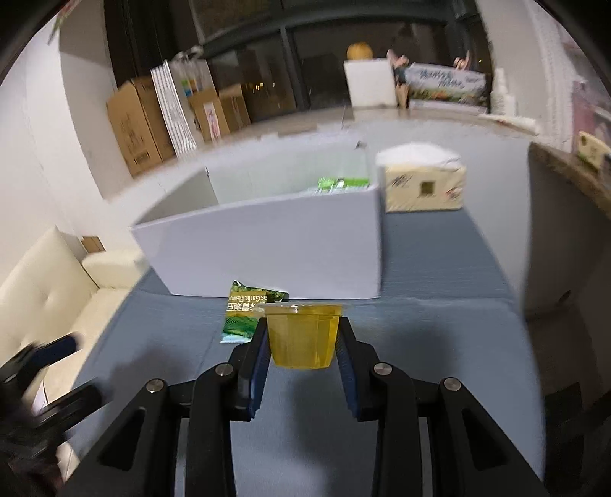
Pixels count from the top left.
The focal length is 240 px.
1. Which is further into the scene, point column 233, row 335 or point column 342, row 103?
Point column 342, row 103
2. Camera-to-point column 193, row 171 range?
538 mm
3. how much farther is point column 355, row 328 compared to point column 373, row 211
44 mm
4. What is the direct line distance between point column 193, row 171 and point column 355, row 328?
558 mm
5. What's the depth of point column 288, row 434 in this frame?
148 mm
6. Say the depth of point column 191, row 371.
206 mm
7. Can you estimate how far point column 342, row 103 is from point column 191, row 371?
1043 mm
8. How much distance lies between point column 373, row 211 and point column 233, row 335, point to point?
180 mm
